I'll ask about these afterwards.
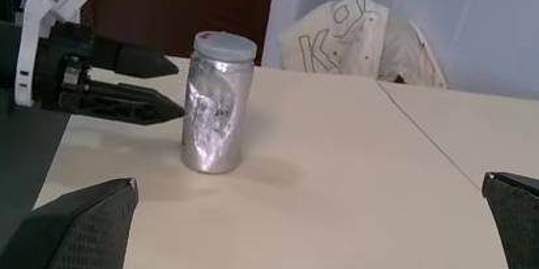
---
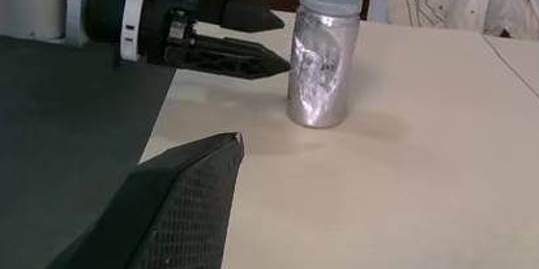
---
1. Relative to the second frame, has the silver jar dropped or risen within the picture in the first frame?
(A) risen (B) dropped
(B)
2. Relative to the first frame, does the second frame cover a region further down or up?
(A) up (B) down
(B)
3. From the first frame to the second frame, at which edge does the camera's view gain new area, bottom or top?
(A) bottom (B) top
(A)
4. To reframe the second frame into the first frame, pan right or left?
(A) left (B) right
(B)
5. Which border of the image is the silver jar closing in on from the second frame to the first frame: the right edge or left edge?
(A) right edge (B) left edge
(B)
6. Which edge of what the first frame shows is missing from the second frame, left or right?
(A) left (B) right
(B)
